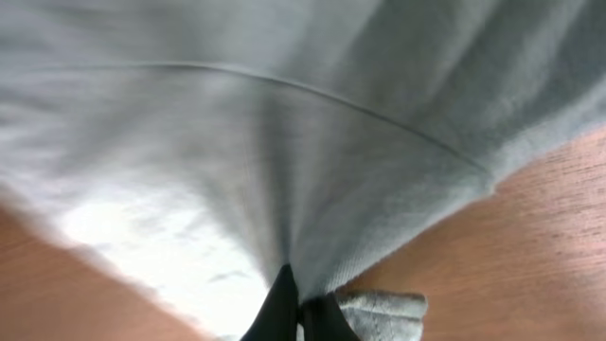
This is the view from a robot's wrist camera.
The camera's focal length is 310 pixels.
(1) which is nearer, pixel (x=578, y=46) or pixel (x=521, y=264)
Solution: pixel (x=578, y=46)
(2) Taking depth into account, what's the distance between pixel (x=269, y=151) and pixel (x=578, y=46), in centimetres? Round it.
Solution: 9 cm
(3) Which is further off, pixel (x=97, y=298) or pixel (x=391, y=161)?
Solution: pixel (x=97, y=298)
(4) Range to pixel (x=543, y=260), in centimetres? Round it.
Solution: 12 cm
(5) How far back from the lens is pixel (x=421, y=294), in centimetres? Round it.
Solution: 14 cm
(6) What's the depth to pixel (x=269, y=151), in centimetres? Round it.
Solution: 11 cm
